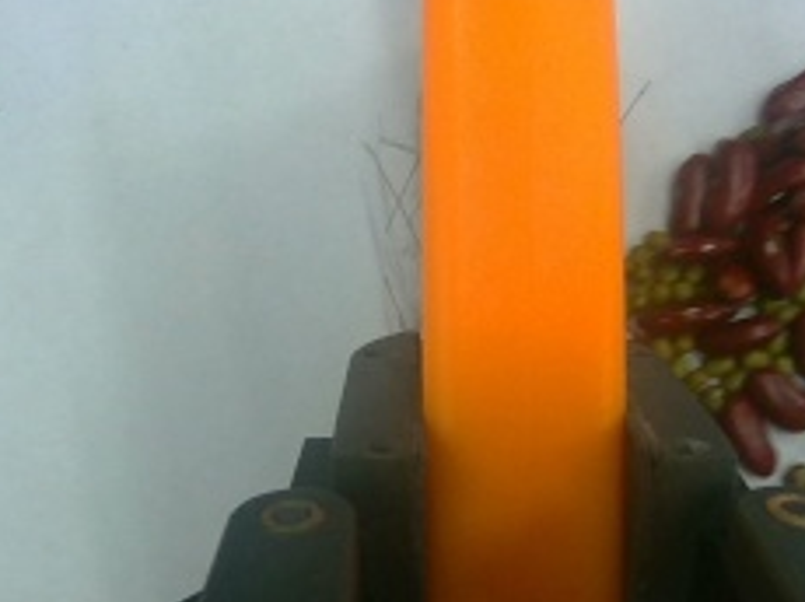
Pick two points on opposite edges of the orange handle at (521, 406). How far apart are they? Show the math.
True size ≈ 2.2 cm
Edge pixels: (425, 406), (624, 406)
Size in pixels = 624 − 425 = 199 px
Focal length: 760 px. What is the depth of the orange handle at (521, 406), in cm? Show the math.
Distance from the camera = focal length × true size / size in pixels = 760 × 2.2 / 199 = 8.4 cm
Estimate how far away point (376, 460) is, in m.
0.077
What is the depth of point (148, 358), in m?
0.158
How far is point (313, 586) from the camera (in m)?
0.063
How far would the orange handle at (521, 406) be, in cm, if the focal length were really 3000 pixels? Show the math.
Distance from the camera = focal length × true size / size in pixels = 3000 × 2.2 / 199 = 33.2 cm
